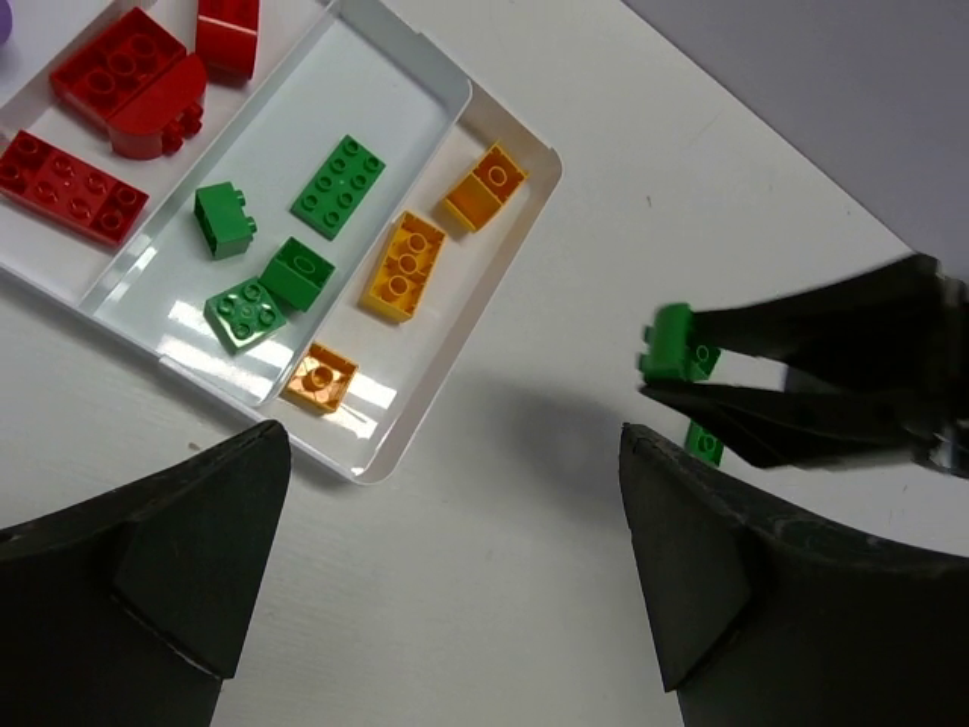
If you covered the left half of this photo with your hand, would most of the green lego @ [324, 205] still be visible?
no
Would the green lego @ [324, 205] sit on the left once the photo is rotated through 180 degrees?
no
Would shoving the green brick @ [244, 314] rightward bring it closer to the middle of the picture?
yes
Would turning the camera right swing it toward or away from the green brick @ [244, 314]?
away from
